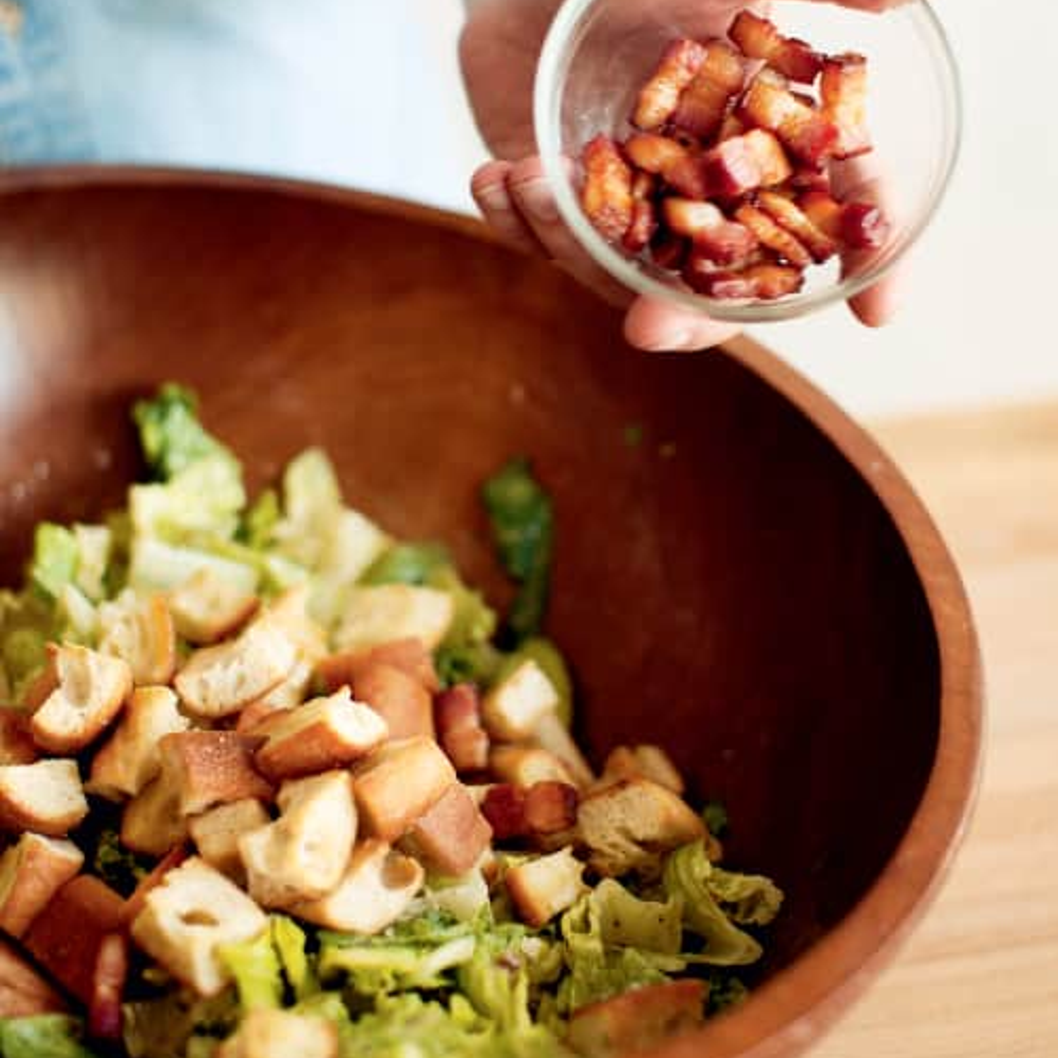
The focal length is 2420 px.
1. Work out which of the chopped lettuce at (522, 541) and the bacon piece at (847, 102) is closer to the camera. Format: JSON
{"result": "bacon piece"}
2. Could you check if the crouton at (303, 841) is closer to the camera than 300 millimetres? Format: JSON
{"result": false}
3. Based on this photo, what's the distance between the crispy bacon bit at (607, 189) and the bacon piece at (847, 102)? (in mm) A rough figure will do. Format: JSON
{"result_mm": 55}
4. Verify: the spot at pixel (142, 24) has smaller depth from the camera than the small glass bowl at (700, 9). Format: JSON
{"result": false}
5. Which has the lower depth value, the spot at pixel (879, 110) or the spot at pixel (159, 393)? Format: JSON
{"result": "spot at pixel (879, 110)"}
6. What's the distance between the small glass bowl at (700, 9) and the crouton at (303, 841)? (in mm) A rough figure will do. Format: JSON
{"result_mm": 209}
7. Depth estimate for the bread cube at (195, 923), please. (in mm) A rough figure will do. Format: JSON
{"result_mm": 485}
